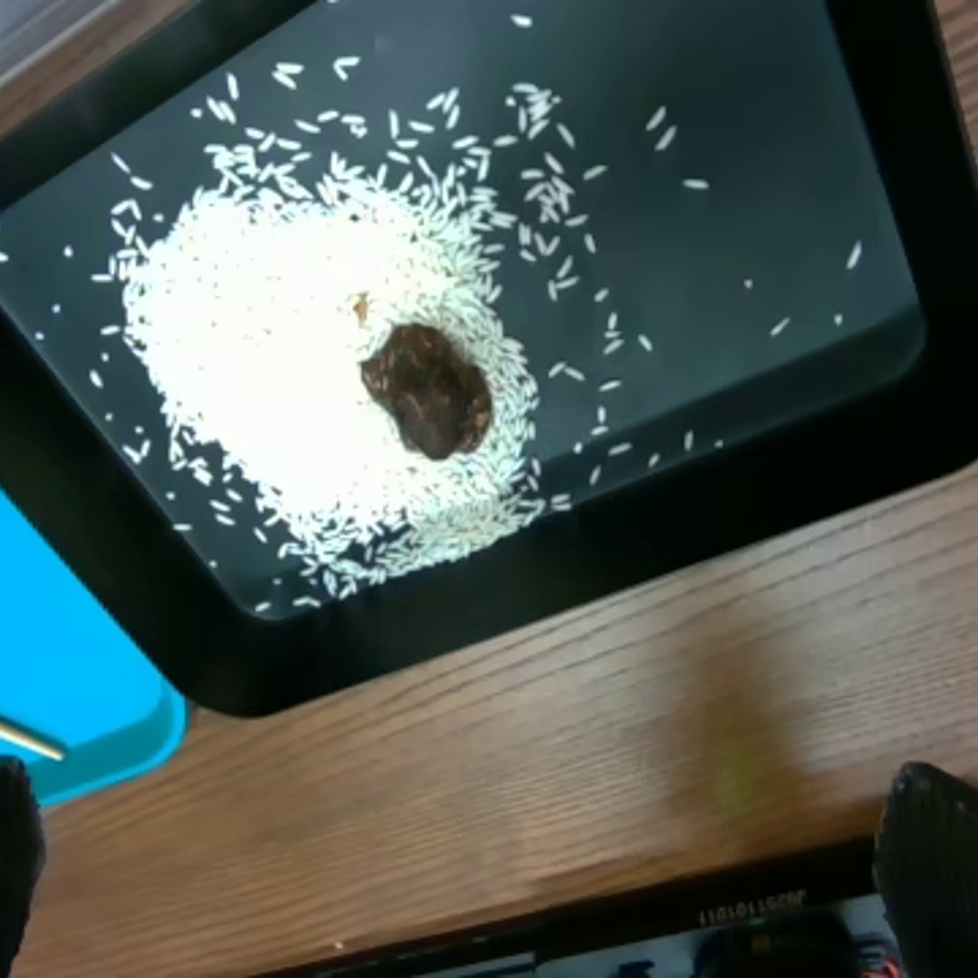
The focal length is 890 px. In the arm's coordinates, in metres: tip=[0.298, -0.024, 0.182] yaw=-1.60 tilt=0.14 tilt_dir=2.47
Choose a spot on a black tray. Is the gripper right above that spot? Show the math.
Black tray: at (862, 408)
Going straight down, the gripper lands at: (512, 278)
Offset right in the image ≈ 0.105 m
Offset up in the image ≈ -0.035 m
Image right, in the arm's axes = (cos(yaw), sin(yaw)) = (cos(-1.60), sin(-1.60)) = (-0.029, -1.000)
Image up, in the arm's axes = (-sin(yaw), cos(yaw)) = (1.000, -0.029)
Move = offset right × image right + offset up × image up = 0.105 × (-0.029, -1.000) + (-0.035) × (1.000, -0.029) = (-0.038, -0.104) m
New position = tip + move = (0.298, -0.024) + (-0.038, -0.104) = (0.260, -0.128) m
Length of the move = √((-0.038)² + (-0.104)²) = 0.111 m
Lined up (within 0.02 m)? 0.111 ≥ 0.02, so no
